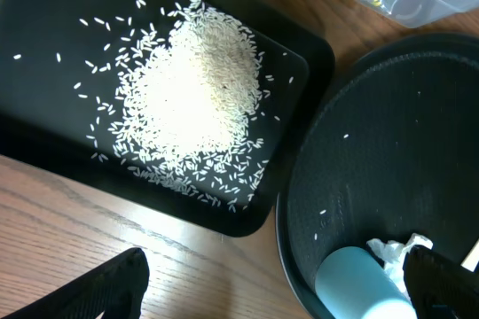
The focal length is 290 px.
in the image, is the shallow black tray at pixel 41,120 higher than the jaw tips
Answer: yes
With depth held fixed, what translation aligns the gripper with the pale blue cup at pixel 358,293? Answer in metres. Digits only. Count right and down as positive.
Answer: (0.073, 0.148)
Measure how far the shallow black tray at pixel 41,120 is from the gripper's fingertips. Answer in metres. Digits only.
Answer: 0.250
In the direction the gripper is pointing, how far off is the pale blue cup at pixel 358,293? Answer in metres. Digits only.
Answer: 0.107
